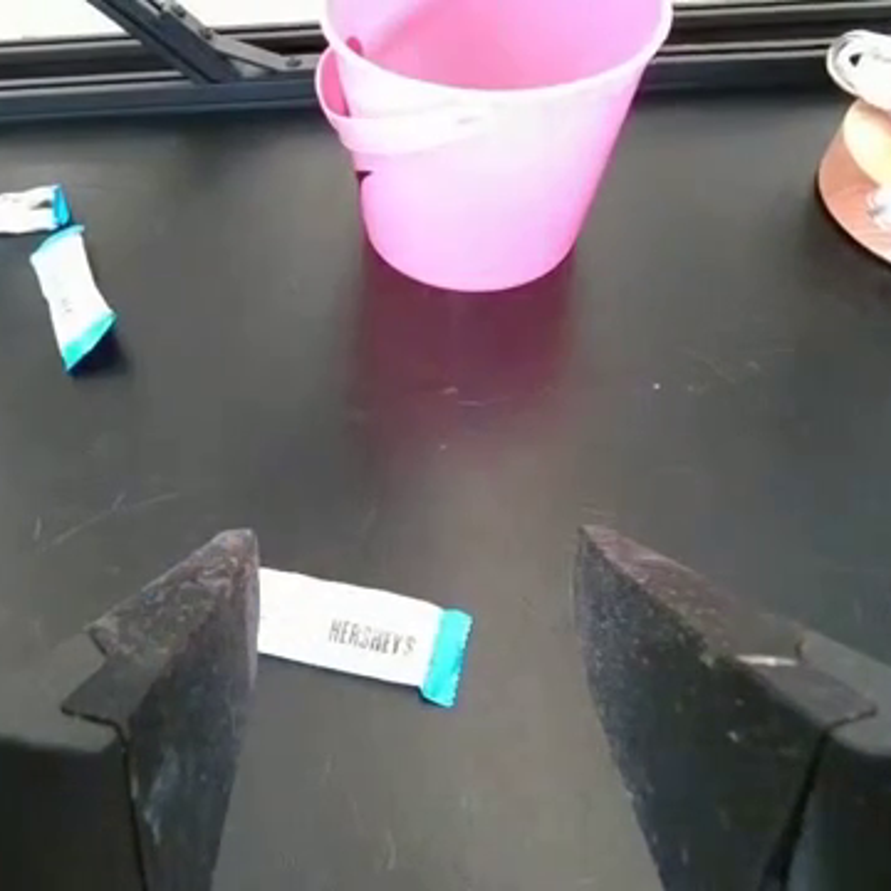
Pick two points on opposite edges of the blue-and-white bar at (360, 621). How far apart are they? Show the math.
Real size ≈ 3.2 cm
Edges: (346, 675), (370, 587)
Size in the image = √((370 - 346)² + (675 - 587)²) = 91 px
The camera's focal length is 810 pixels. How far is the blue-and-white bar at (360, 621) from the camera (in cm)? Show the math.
Depth = focal length × real size / size in the image = 810 × 3.2 / 91 = 28.5 cm
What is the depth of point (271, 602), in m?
0.298
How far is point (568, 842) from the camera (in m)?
0.251
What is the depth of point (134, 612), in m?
0.079
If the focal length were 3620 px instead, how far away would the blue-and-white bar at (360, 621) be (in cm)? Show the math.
Depth = focal length × real size / size in the image = 3620 × 3.2 / 91 = 127.3 cm
